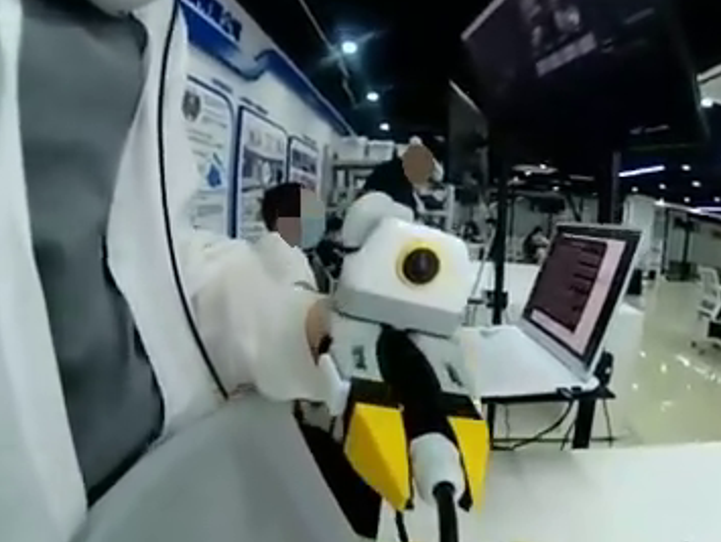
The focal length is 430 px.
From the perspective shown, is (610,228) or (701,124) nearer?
(701,124)

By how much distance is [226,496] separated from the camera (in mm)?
296

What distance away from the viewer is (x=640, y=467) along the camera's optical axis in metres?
0.53

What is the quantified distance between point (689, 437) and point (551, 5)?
97.37 inches

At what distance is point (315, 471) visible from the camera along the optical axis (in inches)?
16.10

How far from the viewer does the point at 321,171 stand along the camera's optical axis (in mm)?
4254

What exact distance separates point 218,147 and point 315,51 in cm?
159.3

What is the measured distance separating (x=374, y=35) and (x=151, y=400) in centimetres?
376.7

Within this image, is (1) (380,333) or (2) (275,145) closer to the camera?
(1) (380,333)

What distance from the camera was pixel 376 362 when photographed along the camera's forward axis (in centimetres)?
22.6

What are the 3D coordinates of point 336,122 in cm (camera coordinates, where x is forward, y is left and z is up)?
(451.3, 33.3, 162.3)

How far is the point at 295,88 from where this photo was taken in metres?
3.42

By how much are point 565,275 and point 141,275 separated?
688mm

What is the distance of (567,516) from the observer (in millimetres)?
447

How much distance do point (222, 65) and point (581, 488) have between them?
2681 millimetres

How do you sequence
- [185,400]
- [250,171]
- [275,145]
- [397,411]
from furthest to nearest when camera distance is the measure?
[275,145]
[250,171]
[185,400]
[397,411]

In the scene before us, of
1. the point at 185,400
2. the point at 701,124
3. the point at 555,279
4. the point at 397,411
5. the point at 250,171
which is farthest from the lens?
the point at 250,171

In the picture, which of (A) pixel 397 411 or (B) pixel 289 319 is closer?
(A) pixel 397 411

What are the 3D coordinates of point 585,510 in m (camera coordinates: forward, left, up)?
(0.452, -0.296, -0.324)

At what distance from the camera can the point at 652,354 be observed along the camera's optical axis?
3.32 metres

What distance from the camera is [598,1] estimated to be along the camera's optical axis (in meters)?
0.43

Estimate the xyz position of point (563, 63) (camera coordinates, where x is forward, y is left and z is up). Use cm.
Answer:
(57.1, -29.1, 34.7)

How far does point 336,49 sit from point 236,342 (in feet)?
12.25
